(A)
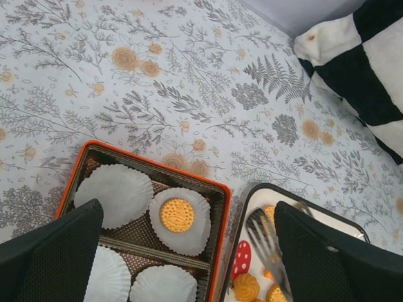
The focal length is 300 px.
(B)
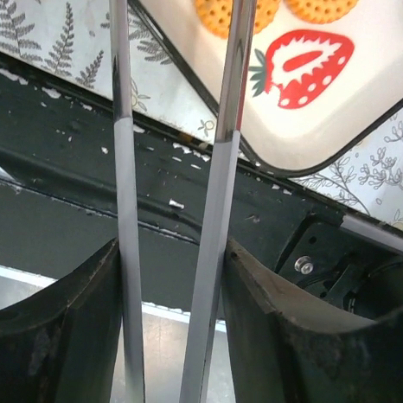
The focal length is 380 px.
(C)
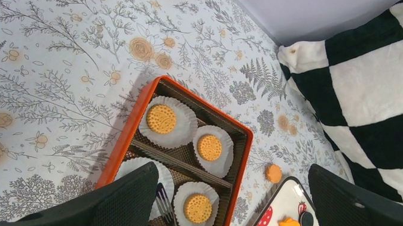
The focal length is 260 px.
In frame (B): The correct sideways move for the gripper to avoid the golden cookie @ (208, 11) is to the left.
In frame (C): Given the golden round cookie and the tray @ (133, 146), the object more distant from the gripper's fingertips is the golden round cookie.
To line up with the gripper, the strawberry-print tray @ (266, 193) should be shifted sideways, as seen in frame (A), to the left.
